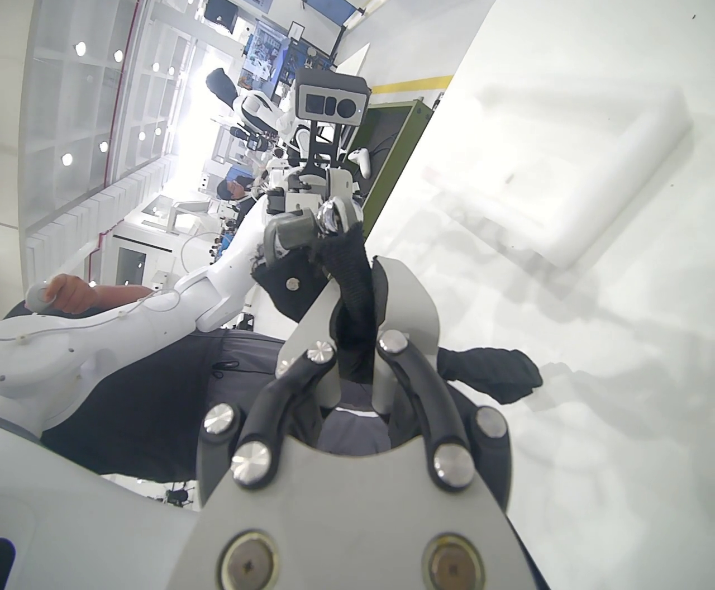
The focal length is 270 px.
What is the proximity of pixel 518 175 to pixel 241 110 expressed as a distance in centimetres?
227.7

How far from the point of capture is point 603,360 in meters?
0.217

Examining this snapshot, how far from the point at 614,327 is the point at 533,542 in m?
0.204

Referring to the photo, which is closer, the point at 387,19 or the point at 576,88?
the point at 576,88

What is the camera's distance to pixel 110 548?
19.2 cm

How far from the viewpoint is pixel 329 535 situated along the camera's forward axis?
4.8 cm

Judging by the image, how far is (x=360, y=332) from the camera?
0.119m

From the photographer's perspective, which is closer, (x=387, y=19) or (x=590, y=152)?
(x=590, y=152)

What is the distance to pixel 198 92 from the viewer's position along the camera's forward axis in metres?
5.091

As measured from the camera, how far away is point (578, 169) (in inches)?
10.00

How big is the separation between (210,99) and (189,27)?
1.204m

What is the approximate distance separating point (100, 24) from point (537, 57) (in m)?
5.963

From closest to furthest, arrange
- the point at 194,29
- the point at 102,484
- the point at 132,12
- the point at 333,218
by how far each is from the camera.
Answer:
the point at 333,218 < the point at 102,484 < the point at 132,12 < the point at 194,29

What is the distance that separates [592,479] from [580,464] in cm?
1.3

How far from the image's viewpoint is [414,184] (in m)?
0.515

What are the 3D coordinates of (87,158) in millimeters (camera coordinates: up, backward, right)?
(2075, -4043, -4436)

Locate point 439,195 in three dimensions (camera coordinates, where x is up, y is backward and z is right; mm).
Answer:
(150, -447, 139)

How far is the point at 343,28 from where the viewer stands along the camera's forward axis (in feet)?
16.066

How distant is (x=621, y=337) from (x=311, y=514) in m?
0.278

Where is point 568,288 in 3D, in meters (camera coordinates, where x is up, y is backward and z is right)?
(-0.003, -0.254, 0.205)

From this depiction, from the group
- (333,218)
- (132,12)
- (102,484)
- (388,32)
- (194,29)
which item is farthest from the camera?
(194,29)

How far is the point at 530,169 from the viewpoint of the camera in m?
0.300
